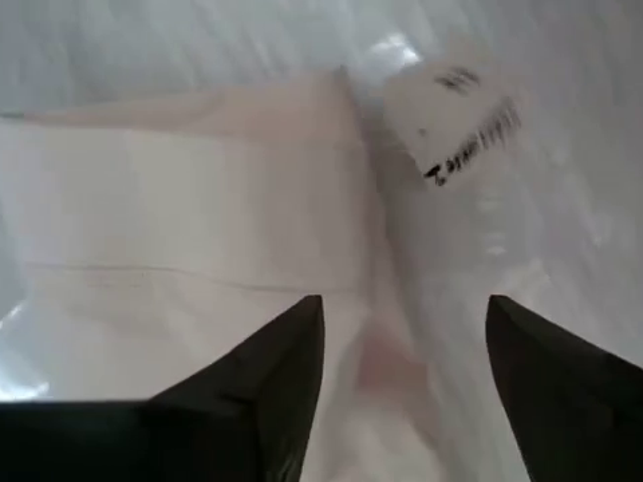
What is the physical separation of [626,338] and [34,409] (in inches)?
7.74

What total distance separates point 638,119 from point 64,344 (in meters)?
0.237

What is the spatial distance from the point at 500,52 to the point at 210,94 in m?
0.104

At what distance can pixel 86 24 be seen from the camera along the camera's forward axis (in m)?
0.160

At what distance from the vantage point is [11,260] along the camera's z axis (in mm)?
180

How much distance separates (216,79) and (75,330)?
0.367 ft

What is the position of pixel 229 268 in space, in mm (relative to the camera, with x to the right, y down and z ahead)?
(-33, 10, 163)

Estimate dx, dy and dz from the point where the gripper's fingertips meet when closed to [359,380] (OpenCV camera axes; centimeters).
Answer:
(-0.5, 3.7, 6.6)

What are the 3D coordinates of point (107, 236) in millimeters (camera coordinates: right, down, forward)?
(-77, -2, 166)

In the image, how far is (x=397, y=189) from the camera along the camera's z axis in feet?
0.530

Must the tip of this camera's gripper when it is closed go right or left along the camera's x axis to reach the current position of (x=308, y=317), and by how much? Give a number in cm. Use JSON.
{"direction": "left", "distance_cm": 2.4}

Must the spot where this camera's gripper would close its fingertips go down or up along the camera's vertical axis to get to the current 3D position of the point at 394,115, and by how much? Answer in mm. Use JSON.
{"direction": "up", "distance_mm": 64}

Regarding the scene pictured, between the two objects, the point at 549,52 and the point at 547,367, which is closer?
the point at 547,367

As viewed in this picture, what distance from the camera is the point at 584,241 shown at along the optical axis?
6.25 inches

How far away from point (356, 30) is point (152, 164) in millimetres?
85

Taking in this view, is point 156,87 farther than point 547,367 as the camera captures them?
Yes

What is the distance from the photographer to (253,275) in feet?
0.533

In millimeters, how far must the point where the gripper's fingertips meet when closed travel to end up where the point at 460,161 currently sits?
76

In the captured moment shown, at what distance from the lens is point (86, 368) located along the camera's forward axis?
18.3 centimetres

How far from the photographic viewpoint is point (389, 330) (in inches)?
6.77

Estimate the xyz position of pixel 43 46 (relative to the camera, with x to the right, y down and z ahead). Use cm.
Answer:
(-9.8, -6.9, 16.3)

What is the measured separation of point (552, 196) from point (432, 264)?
0.172 ft

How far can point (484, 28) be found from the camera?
147mm

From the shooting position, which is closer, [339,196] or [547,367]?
[547,367]

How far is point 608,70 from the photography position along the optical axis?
0.146 m
